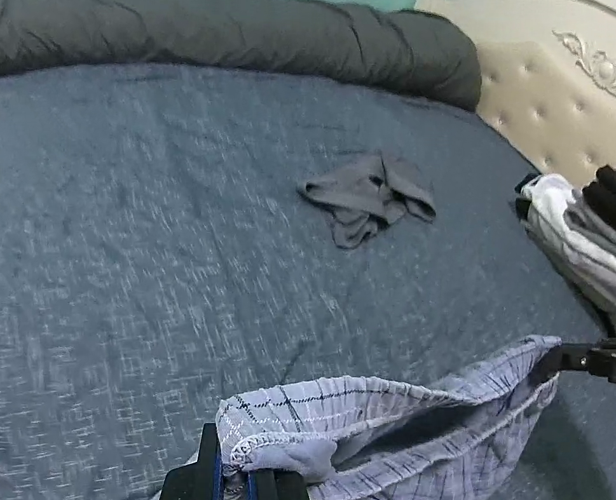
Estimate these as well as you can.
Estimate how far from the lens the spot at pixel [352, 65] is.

88.4 cm

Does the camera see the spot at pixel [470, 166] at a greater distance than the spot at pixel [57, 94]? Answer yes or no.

Yes

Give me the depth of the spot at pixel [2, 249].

28.6 cm

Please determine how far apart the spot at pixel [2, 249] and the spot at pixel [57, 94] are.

38.1 cm

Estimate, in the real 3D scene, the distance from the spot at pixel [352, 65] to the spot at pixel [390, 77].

11.1 cm

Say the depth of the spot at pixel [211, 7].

73.0 cm

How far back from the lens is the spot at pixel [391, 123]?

81.2 cm

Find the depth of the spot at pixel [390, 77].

93.1 cm

